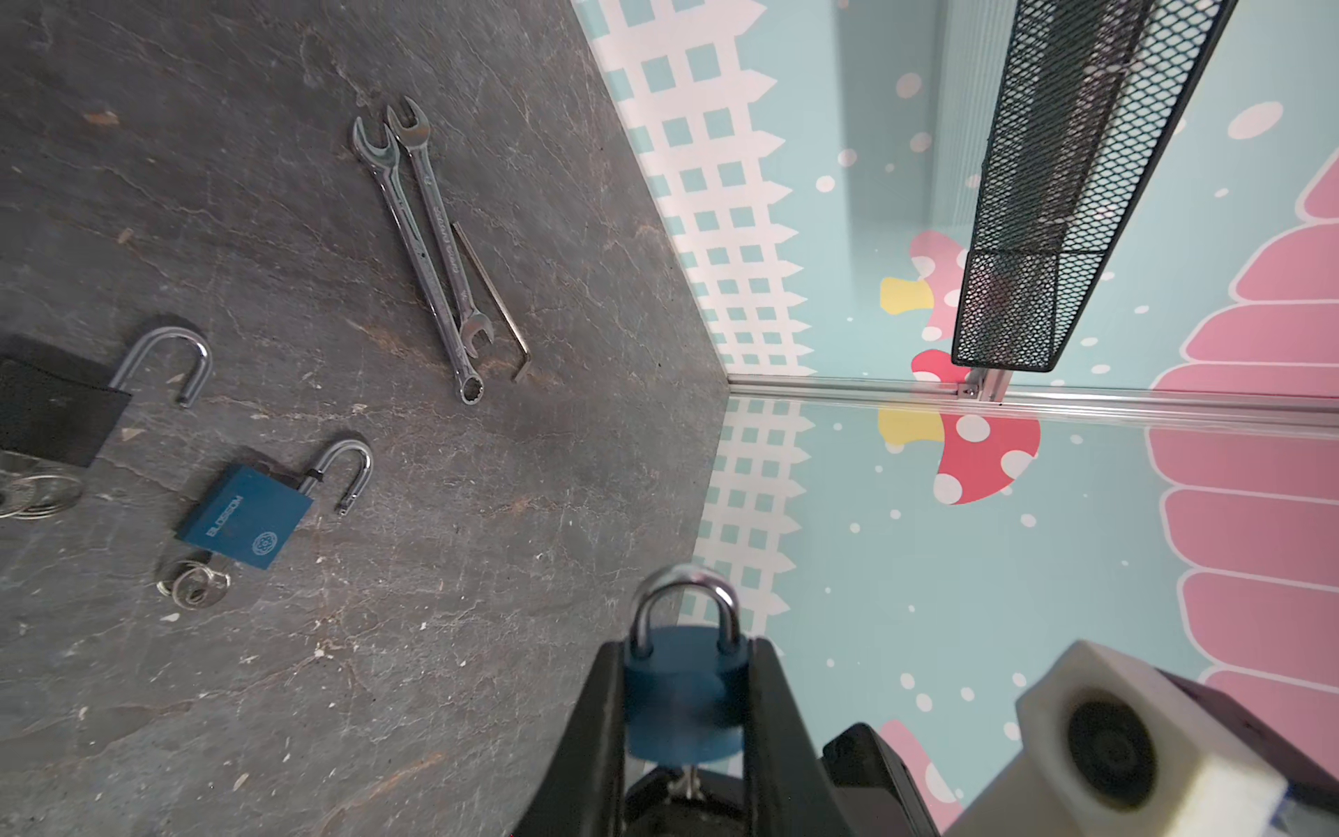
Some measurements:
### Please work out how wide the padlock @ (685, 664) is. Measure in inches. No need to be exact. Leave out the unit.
1

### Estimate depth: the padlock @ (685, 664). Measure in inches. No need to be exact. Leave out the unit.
3

